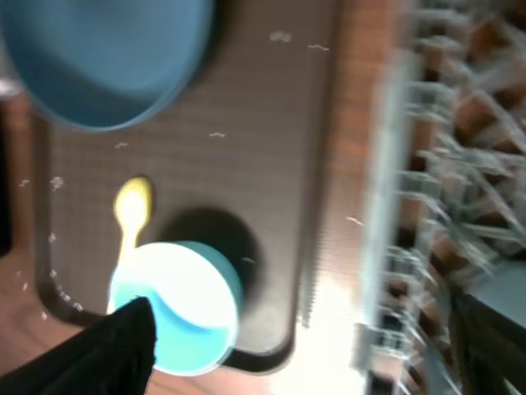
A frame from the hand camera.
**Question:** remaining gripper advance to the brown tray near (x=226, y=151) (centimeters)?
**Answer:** Looks like 23.4 centimeters.

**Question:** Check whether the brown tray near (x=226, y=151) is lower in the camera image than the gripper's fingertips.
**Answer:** No.

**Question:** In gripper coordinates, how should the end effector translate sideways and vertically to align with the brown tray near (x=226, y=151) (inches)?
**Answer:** Move 2.5 inches to the left and 1.0 inches down.

